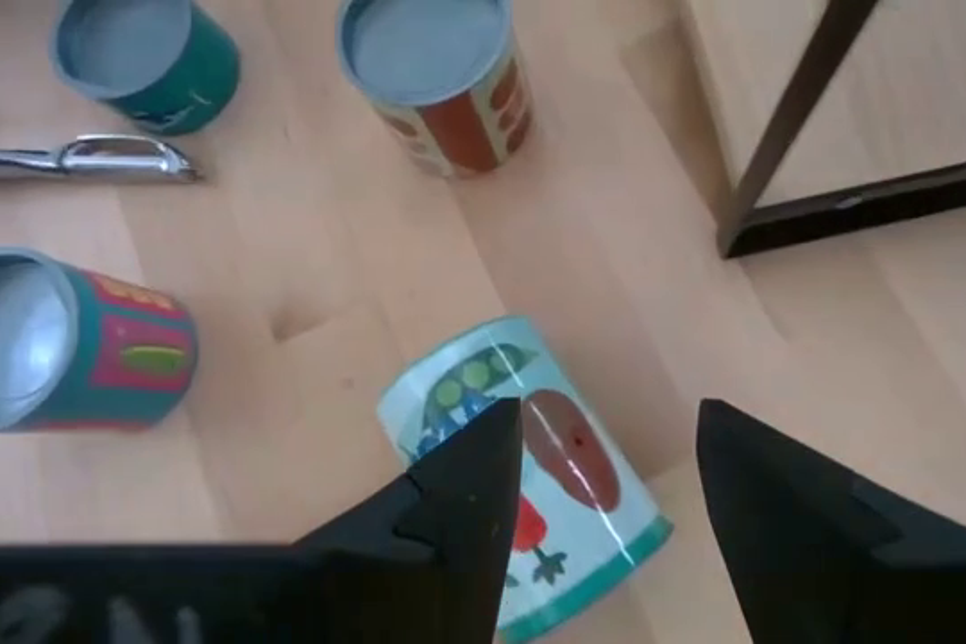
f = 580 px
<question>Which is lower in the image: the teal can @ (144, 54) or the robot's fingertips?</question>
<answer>The robot's fingertips</answer>
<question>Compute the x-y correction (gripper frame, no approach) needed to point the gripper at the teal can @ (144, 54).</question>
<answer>Left: 19.1 centimetres / up: 7.7 centimetres</answer>
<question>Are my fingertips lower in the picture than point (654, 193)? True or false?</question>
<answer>True</answer>
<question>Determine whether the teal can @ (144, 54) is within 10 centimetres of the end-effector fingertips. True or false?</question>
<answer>False</answer>
